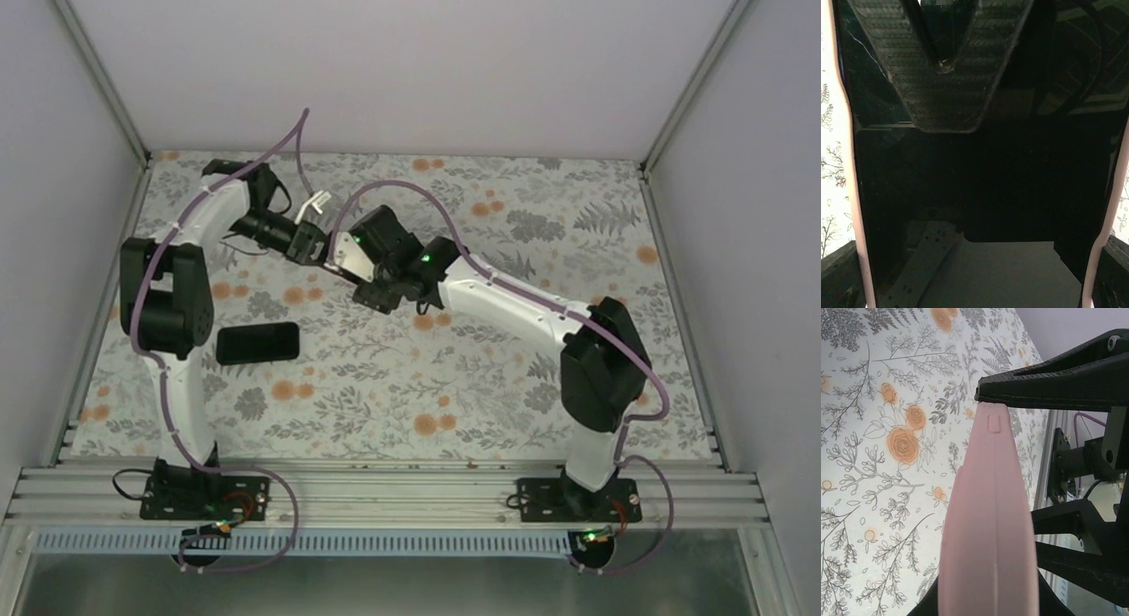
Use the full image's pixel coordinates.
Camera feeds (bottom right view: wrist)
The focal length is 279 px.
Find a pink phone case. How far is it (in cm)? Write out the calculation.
Position in the image: (989, 520)
Edges: (948, 509), (1029, 509)
Span in the image = 1029 − 948 = 81 px
Physical span ≈ 2.0 cm
Depth = focal length × physical span ÷ span in the image = 279 × 2.0 ÷ 81 = 6.9 cm
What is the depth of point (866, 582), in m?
0.224
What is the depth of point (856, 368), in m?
0.261
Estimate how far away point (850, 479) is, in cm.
23.3
